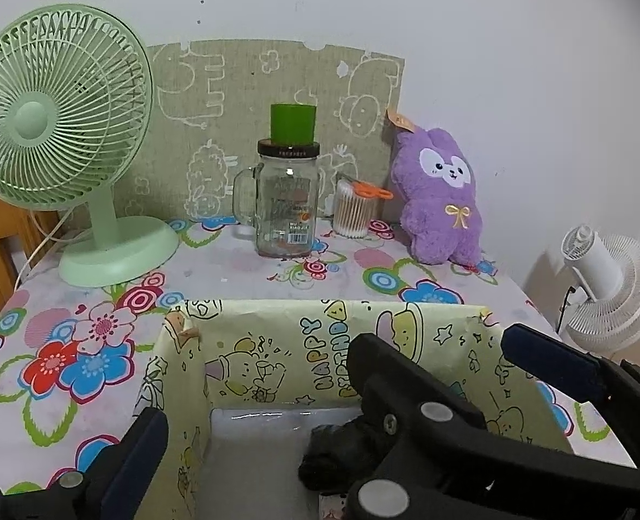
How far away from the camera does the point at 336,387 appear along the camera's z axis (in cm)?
20.0

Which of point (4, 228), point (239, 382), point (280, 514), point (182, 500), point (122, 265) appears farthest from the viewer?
point (4, 228)

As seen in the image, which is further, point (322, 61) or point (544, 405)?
point (322, 61)

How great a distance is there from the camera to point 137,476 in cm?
6.9

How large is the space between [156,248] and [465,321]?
1.169ft

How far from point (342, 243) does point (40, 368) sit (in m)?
0.398

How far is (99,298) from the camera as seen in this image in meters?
0.310

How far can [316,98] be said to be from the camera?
0.460m

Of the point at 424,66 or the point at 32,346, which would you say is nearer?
the point at 32,346

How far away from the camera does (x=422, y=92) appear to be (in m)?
0.479

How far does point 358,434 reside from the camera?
0.160 m

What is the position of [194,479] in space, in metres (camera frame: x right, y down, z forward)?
(-0.064, 0.112, 0.137)

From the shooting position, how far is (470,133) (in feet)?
1.723

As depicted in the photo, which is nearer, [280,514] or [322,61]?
[280,514]

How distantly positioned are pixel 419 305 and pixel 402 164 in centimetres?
32.9

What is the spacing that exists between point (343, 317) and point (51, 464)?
0.746 ft

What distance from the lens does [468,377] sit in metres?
0.194

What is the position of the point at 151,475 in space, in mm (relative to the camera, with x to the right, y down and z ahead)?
(-51, 64, 77)

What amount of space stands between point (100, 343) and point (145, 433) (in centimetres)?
22.8

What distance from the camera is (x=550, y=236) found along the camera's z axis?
2.217ft

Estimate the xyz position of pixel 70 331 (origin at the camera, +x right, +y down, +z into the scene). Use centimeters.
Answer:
(-24.7, 6.1, 26.0)

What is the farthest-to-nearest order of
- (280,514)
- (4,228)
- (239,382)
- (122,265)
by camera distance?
(4,228) > (122,265) > (239,382) > (280,514)

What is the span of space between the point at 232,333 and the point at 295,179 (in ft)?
0.786
